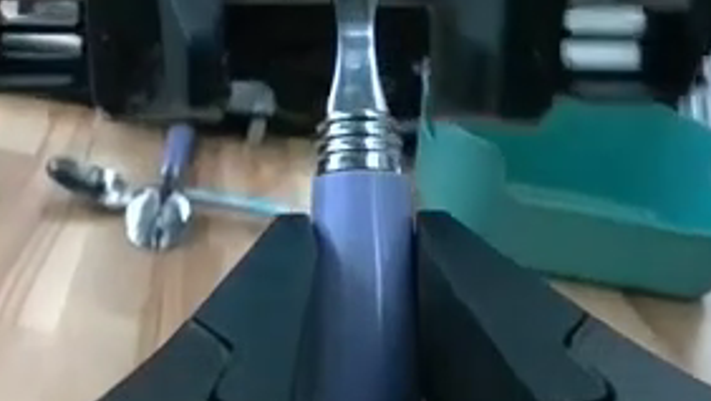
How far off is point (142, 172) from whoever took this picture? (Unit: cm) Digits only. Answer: 49.9
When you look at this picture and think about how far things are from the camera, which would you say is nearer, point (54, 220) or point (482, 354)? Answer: point (482, 354)
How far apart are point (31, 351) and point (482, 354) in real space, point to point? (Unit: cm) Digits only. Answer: 30.2
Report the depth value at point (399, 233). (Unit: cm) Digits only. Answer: 9.8
